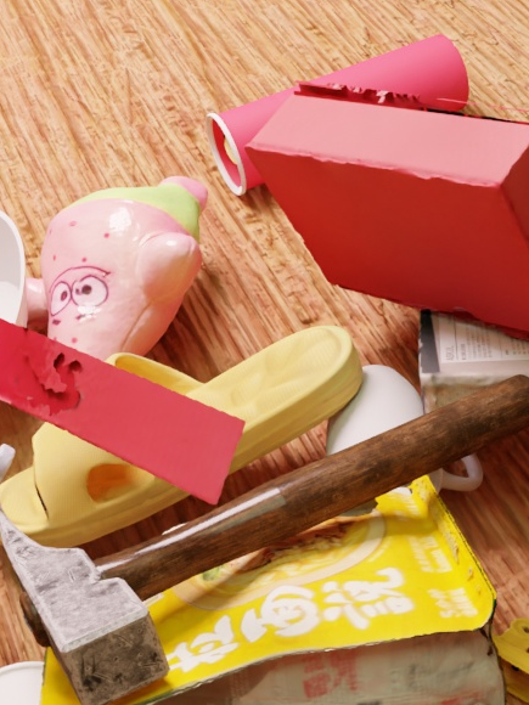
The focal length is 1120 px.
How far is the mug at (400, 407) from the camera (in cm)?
72.9
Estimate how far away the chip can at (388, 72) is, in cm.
95.6
